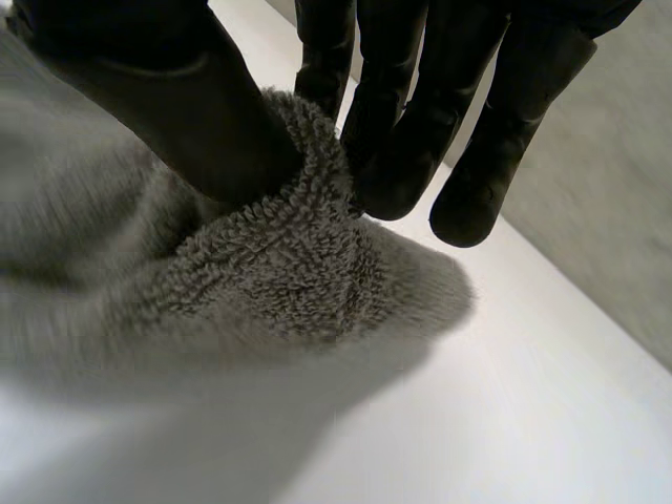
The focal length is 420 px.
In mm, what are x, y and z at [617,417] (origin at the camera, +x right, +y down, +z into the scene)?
(280, 165, 401)

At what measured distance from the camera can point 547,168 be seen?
576mm

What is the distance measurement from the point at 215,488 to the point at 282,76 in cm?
52.9

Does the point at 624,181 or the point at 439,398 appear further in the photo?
the point at 624,181

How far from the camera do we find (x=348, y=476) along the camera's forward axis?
20.7cm

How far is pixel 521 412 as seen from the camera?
0.329 meters

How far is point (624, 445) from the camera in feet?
1.233

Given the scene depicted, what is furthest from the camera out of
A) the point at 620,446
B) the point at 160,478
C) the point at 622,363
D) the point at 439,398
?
the point at 622,363

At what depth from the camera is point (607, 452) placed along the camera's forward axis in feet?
1.171

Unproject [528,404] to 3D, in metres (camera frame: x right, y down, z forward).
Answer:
(0.163, 0.129, 0.340)

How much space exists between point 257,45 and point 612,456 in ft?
2.110

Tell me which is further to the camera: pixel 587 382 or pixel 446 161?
pixel 446 161

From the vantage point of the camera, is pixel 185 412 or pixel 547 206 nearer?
pixel 185 412

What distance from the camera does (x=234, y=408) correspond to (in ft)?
0.643

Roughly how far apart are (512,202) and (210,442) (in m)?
0.559

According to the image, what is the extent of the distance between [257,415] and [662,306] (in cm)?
57.3

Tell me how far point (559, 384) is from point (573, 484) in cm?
9.4

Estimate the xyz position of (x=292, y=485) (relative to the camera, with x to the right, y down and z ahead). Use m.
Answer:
(-0.018, 0.108, 0.187)

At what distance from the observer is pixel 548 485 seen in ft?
0.972

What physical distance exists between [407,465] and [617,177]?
0.491 m

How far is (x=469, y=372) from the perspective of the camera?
32.9 cm

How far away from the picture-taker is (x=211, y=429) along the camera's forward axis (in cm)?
18.4

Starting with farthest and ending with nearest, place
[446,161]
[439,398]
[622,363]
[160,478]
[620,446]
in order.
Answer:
1. [446,161]
2. [622,363]
3. [620,446]
4. [439,398]
5. [160,478]
